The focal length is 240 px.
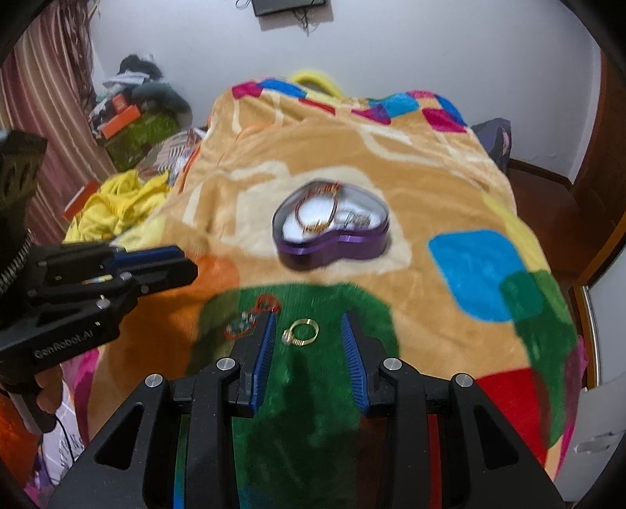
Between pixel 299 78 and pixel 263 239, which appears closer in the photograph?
pixel 263 239

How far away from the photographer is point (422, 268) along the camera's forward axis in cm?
18.5

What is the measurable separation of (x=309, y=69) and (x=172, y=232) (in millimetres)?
1384

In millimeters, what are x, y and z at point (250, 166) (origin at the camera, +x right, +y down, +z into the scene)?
(-79, -135, 327)

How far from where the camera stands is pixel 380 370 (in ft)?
0.249

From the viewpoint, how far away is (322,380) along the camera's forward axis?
0.140 metres

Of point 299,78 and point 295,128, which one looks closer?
point 295,128

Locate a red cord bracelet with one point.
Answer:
(250, 319)

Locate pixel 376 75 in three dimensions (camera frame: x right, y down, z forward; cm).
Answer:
(40.2, -103.6, 103.0)

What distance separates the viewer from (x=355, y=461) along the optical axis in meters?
0.102

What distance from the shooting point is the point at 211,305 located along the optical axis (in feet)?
0.620

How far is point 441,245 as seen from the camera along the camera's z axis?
196mm

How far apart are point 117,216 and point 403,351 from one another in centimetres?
70.9

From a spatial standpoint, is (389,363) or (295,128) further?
(295,128)

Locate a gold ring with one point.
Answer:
(300, 332)

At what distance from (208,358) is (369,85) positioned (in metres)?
1.488

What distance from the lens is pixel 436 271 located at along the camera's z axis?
0.587 ft

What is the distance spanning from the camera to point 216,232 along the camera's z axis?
0.259 metres

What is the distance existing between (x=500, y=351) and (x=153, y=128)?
75.49 inches

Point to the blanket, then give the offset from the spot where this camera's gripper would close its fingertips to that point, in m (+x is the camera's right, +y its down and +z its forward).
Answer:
[333,392], offset (0.016, 0.046, 0.004)
